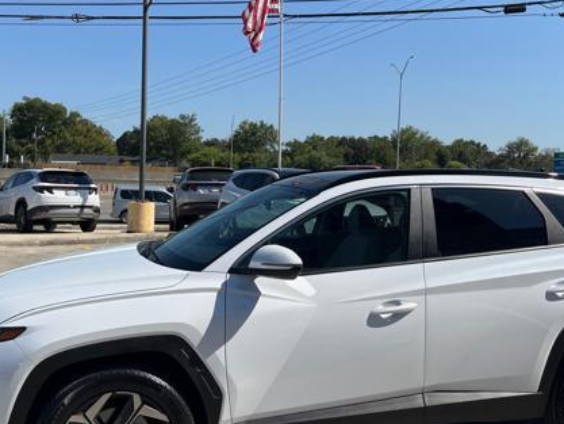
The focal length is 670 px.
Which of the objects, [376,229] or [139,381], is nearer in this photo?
[139,381]

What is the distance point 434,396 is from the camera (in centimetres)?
370

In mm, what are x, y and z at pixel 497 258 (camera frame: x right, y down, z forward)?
(1236, 264, 3868)

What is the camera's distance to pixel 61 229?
64.7ft

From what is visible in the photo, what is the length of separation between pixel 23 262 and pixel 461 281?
396 inches

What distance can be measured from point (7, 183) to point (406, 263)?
16.6m

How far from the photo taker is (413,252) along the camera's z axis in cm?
376

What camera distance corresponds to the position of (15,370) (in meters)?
3.11

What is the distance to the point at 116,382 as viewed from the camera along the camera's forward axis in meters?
3.25

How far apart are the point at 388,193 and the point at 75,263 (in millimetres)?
1874

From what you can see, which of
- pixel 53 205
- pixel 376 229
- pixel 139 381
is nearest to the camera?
pixel 139 381

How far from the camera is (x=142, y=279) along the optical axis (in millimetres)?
3422

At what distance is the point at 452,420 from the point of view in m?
3.77

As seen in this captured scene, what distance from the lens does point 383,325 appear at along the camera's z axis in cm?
356

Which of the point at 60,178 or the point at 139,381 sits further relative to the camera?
the point at 60,178

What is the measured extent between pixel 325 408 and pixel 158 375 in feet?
2.87

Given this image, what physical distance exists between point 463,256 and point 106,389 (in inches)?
80.8

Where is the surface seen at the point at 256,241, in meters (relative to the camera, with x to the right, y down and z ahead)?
(-0.14, 0.16, 3.54)

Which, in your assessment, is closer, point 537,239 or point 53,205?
point 537,239

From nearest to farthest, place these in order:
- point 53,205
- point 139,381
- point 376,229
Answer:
point 139,381, point 376,229, point 53,205

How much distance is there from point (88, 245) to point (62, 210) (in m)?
3.06

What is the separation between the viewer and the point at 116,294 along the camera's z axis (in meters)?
3.30

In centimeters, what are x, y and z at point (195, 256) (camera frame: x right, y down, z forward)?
(-48, 25, 371)
